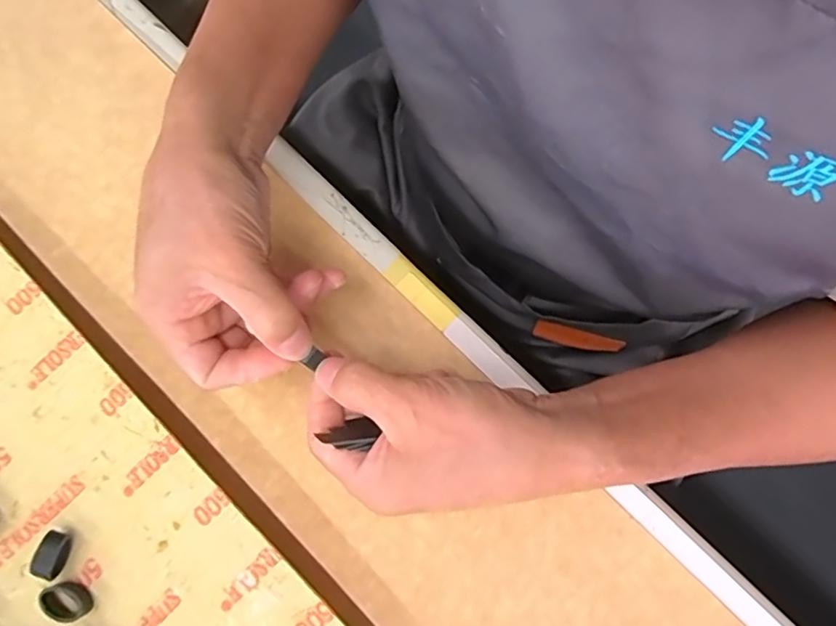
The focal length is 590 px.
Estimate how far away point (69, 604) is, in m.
0.265
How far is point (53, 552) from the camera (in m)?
0.266
